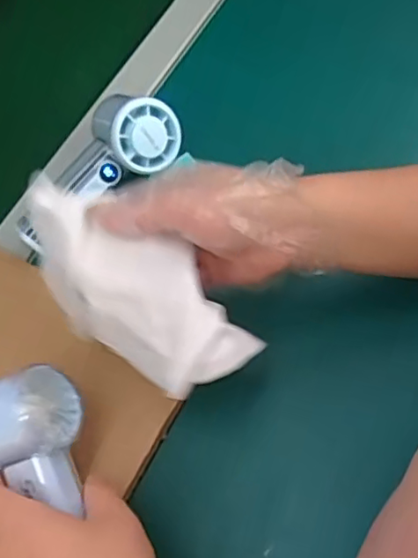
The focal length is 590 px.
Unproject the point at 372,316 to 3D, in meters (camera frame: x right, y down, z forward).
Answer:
(0.129, 0.030, 0.449)

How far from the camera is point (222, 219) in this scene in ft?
1.10

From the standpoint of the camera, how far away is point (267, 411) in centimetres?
43.0

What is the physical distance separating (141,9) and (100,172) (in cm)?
103.2

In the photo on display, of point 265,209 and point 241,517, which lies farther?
point 241,517

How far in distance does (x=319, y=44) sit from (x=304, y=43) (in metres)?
0.02

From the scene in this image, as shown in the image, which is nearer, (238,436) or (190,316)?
(190,316)

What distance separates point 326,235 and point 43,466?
223mm

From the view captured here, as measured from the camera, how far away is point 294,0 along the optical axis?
764mm

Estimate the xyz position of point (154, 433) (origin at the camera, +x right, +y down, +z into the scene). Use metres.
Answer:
(-0.039, 0.114, 0.428)

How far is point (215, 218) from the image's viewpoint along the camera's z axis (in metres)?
0.34

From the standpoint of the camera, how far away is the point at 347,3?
730mm

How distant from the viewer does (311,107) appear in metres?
0.94

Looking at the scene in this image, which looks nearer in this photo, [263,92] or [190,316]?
[190,316]

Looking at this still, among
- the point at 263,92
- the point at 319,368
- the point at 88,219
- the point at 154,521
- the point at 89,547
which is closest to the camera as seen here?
the point at 89,547

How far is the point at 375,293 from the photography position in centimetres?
44.8

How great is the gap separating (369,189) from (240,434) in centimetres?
19.5

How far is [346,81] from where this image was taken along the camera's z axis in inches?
34.08

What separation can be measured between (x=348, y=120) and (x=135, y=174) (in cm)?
55.9

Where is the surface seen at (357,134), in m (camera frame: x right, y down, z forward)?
(0.249, -0.236, 0.977)

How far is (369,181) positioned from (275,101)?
23.54 inches

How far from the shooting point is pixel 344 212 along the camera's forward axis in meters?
0.36

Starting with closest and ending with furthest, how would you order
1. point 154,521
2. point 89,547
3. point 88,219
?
point 89,547 < point 88,219 < point 154,521
